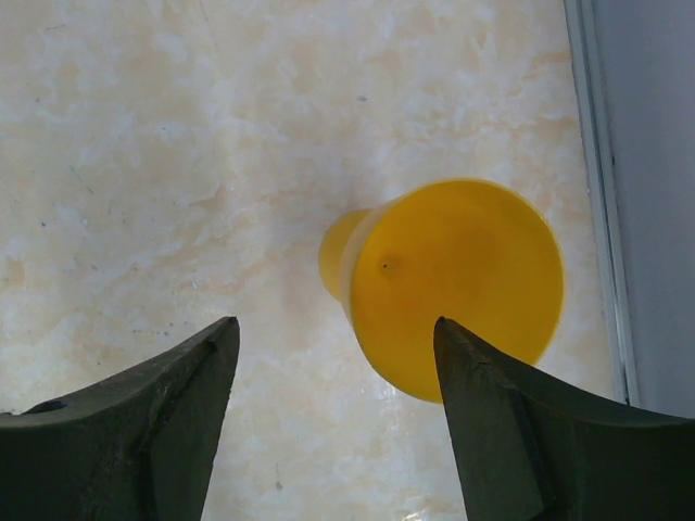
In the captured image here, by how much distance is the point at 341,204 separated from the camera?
311 mm

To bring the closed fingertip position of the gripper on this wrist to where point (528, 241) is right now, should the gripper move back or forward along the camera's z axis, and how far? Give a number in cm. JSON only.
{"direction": "forward", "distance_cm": 2.1}

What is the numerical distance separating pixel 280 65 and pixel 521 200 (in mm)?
213

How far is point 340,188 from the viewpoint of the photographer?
310 millimetres

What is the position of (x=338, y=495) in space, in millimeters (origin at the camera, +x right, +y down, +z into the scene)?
(-7, 178, 325)

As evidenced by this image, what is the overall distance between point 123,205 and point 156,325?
0.09m

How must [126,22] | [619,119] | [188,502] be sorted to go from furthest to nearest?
[619,119], [126,22], [188,502]

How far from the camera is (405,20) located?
1.012 ft

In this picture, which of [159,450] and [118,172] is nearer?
[159,450]

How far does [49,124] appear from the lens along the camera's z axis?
280 millimetres

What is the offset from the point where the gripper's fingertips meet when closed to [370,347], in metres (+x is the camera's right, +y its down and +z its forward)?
(0.013, 0.012, 0.016)

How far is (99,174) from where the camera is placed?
28.6 cm

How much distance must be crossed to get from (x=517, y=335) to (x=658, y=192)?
245 millimetres

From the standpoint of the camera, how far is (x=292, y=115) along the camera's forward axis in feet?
0.99

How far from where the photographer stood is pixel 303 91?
0.990 feet

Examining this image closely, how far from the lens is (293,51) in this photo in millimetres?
299

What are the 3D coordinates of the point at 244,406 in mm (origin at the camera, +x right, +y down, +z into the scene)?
(-75, 104, 311)

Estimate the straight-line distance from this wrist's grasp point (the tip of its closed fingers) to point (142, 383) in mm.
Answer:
75

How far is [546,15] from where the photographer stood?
323mm

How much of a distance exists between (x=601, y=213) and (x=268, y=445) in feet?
1.04

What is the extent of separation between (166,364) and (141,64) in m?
0.27

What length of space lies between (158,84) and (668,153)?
373mm

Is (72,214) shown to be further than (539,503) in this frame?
Yes

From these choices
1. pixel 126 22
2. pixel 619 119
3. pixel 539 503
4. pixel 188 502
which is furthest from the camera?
pixel 619 119

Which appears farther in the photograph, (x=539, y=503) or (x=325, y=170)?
(x=325, y=170)

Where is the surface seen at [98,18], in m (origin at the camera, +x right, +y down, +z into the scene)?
(-0.166, -0.163, 0.280)

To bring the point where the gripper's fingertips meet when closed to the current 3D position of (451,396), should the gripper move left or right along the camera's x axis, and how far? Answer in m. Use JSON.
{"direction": "right", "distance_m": 0.034}
